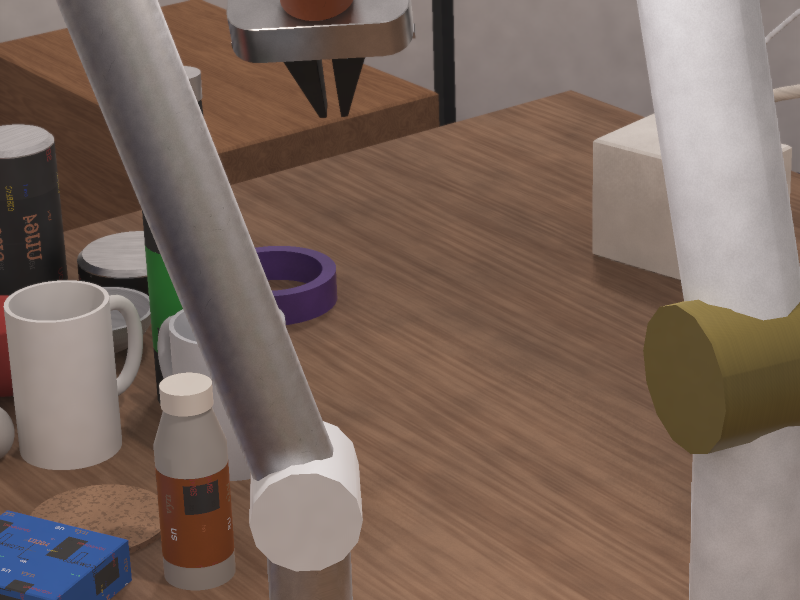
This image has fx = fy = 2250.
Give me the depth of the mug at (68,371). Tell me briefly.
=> 4.7 ft, roughly.
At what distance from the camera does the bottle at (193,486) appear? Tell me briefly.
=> Roughly 4.2 ft.
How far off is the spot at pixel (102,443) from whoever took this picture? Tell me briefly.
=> About 4.8 ft.
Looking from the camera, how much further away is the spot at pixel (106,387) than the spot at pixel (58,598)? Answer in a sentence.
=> That's about 0.6 ft.
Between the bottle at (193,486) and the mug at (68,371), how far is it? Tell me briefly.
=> Somewhere around 0.6 ft.
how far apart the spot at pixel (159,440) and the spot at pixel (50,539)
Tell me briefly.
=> Estimated: 0.3 ft.
